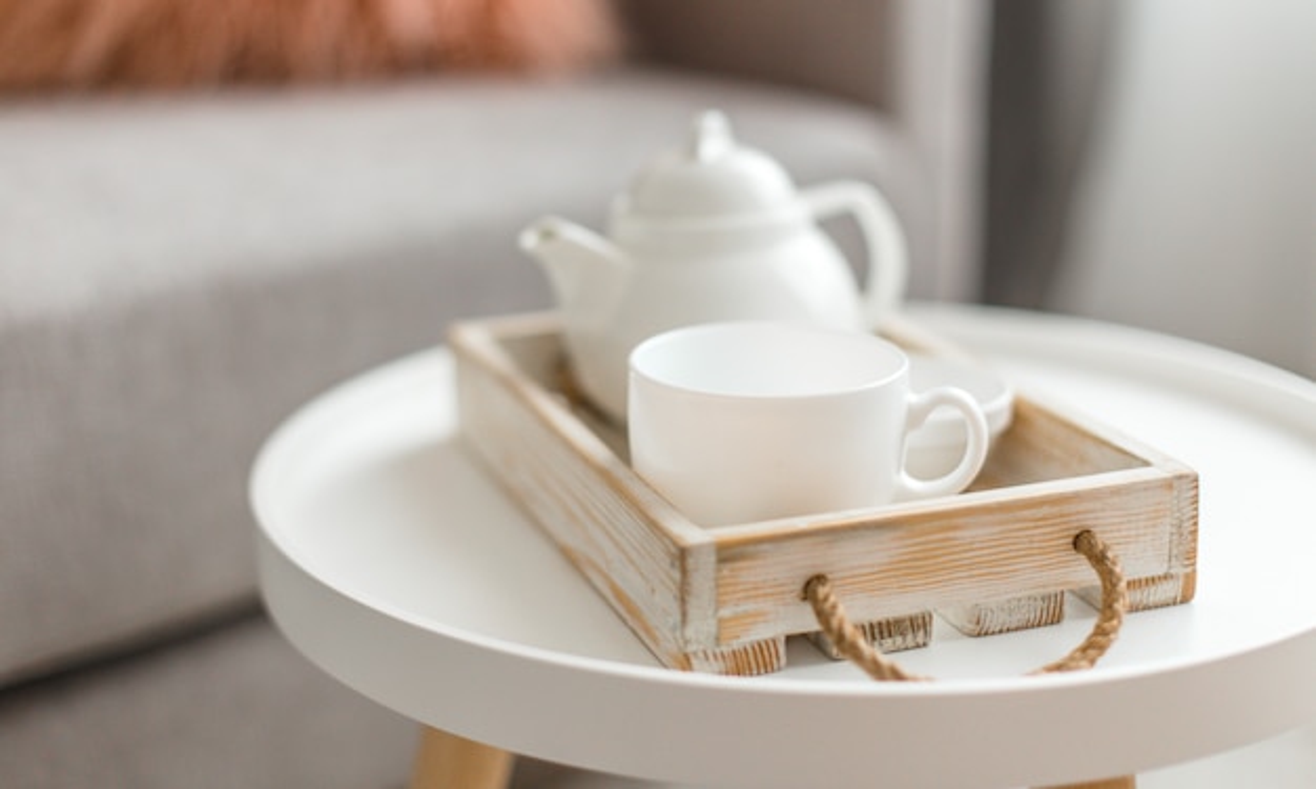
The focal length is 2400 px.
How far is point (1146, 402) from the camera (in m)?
1.051
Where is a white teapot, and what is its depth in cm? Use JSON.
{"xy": [709, 255], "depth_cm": 95.4}
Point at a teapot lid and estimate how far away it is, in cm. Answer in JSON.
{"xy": [707, 177], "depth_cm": 96.1}
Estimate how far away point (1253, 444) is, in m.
0.987
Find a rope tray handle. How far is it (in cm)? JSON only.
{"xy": [1068, 661], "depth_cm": 76.6}
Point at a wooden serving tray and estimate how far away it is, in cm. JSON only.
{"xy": [860, 554], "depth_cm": 79.0}
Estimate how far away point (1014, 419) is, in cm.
92.2
